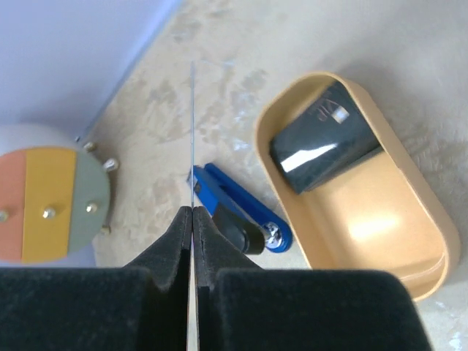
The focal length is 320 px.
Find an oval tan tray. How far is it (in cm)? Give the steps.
Position in the image: (371, 223)
Edges: (294, 232), (409, 157)
Size in the image = sqrt((409 - 294)**2 + (232 - 157)**2) = 137 px
Real size ~ 10.6 cm
Depth = focal length * real size / size in the image = 320 * 10.6 / 137 = 24.8 cm
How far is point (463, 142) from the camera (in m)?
0.220
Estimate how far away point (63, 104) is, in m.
0.684
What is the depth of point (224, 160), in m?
0.405
